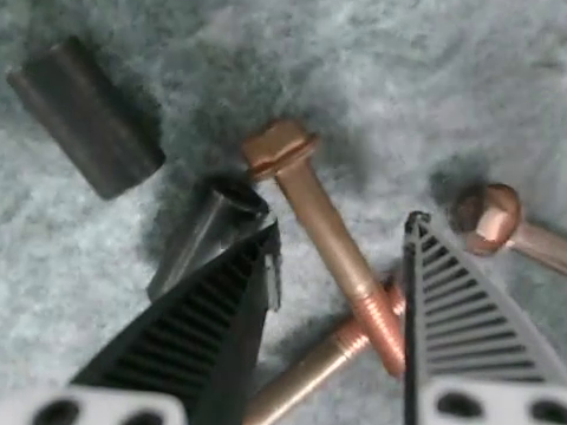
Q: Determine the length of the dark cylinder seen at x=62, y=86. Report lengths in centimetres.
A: 3.2 cm
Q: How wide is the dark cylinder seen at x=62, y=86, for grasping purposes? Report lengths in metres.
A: 0.017 m
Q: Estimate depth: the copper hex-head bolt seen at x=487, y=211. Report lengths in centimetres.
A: 12.9 cm
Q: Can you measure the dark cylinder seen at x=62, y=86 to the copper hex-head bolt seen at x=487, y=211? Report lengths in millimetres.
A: 100 mm
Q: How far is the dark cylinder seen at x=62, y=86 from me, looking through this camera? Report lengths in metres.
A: 0.111 m
